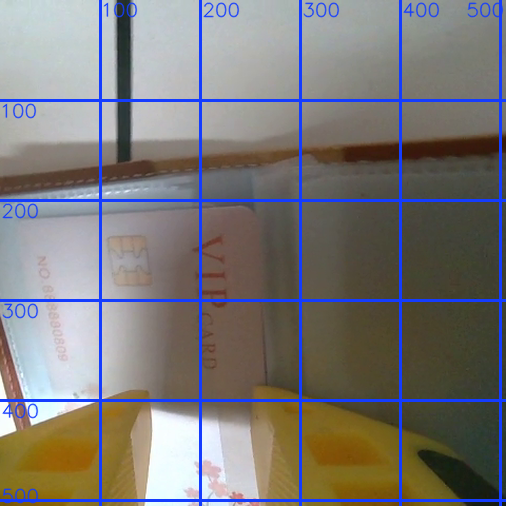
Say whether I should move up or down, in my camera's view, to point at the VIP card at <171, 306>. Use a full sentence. To be aimed dead at the VIP card at <171, 306>, I should move in my camera view up.
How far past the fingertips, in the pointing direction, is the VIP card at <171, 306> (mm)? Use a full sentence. Ignoring sideways offset, the VIP card at <171, 306> is ahead of the fingertips along the tool axis by 9mm.
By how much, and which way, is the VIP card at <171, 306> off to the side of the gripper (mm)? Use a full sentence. The arm's lateral step to align the jaws with the VIP card at <171, 306> is 7mm left.
